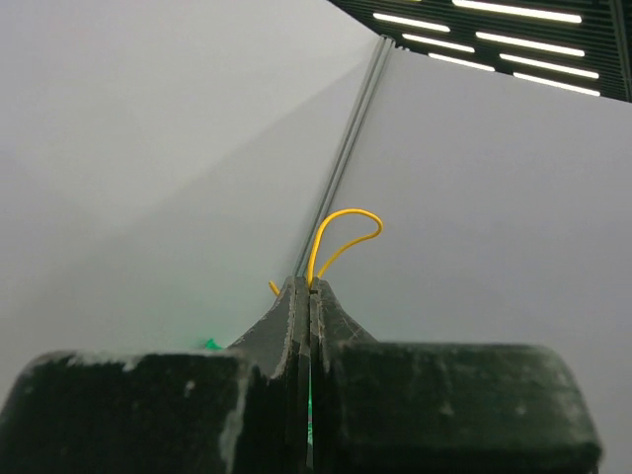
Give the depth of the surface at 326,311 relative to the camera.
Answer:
0.106 metres
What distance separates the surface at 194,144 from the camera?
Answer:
0.763 metres
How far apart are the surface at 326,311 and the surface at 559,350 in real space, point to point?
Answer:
0.820 metres
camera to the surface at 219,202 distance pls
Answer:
0.871 metres
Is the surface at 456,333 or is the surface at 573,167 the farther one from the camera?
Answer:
the surface at 456,333
